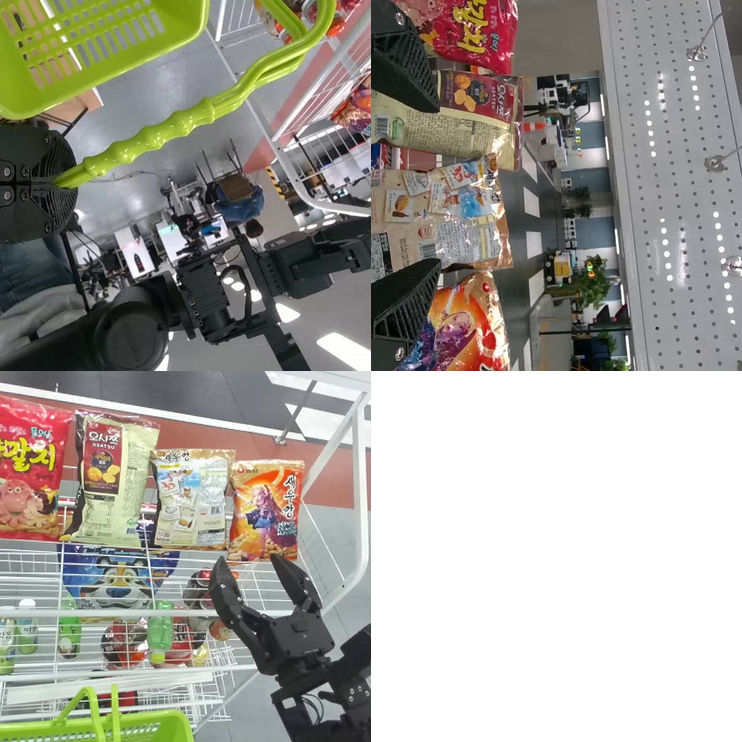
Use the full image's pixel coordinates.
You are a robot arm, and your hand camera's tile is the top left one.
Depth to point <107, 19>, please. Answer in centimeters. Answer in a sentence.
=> By my estimate, point <107, 19> is 31.0 centimeters from the camera.
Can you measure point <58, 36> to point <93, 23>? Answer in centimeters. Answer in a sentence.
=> The vector from point <58, 36> to point <93, 23> has a length of 3.8 centimeters.
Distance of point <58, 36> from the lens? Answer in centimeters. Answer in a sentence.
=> The camera sees point <58, 36> at a depth of 30.8 centimeters.
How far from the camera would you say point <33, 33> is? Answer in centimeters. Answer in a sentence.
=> In this image, the depth of point <33, 33> is roughly 30.3 centimeters.
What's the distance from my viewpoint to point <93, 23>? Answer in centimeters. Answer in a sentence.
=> The image puts point <93, 23> at a depth of 31.0 centimeters.
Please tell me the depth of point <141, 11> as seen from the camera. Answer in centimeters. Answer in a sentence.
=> The range from the camera to point <141, 11> is 31.0 centimeters.
